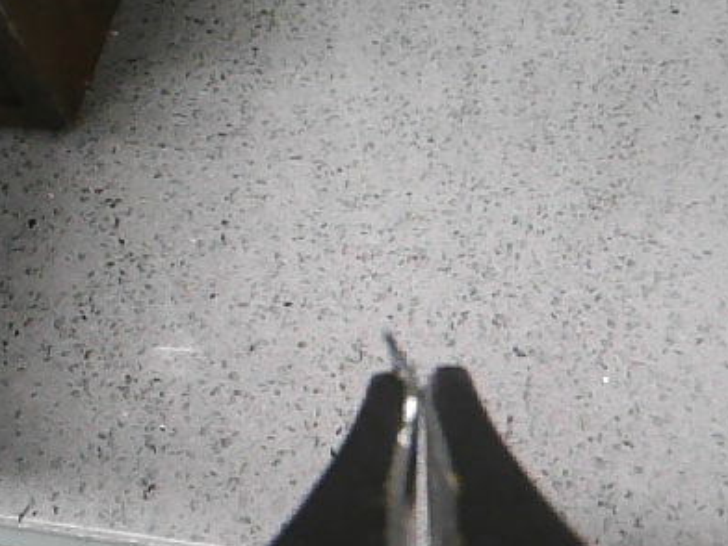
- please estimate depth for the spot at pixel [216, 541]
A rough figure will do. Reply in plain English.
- The range from the camera to the spot at pixel [216, 541] is 26 cm.
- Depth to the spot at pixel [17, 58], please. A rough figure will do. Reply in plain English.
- From the lens, the spot at pixel [17, 58] is about 28 cm away.
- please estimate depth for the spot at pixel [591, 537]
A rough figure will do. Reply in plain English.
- From the lens, the spot at pixel [591, 537] is about 25 cm away.
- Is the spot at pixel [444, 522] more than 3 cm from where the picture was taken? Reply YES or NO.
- YES
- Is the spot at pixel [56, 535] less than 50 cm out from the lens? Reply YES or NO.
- YES
